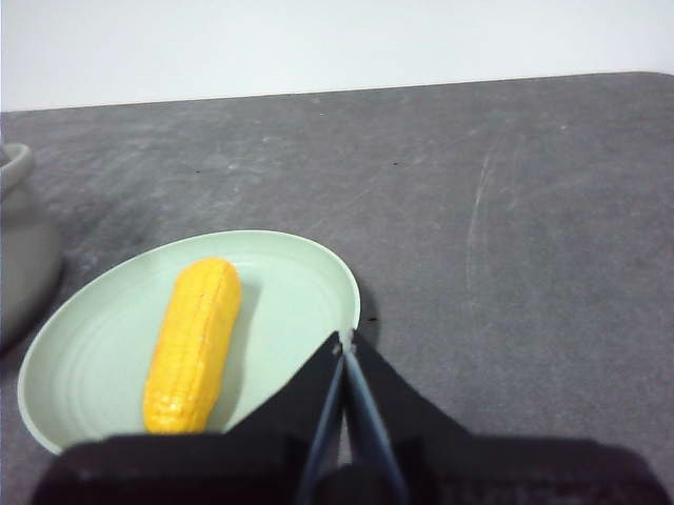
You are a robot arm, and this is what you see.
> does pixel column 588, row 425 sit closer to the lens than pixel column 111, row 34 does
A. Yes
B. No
A.
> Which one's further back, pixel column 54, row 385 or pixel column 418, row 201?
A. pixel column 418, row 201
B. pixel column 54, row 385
A.
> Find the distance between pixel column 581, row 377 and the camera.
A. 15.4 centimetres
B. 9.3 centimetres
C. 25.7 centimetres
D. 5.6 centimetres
C.
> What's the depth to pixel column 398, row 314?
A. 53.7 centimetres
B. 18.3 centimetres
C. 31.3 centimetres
C.
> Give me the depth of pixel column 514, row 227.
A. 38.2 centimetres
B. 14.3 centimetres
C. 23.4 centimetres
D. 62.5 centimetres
A.
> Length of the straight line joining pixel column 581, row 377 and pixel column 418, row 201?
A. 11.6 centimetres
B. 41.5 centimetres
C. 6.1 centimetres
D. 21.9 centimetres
D.
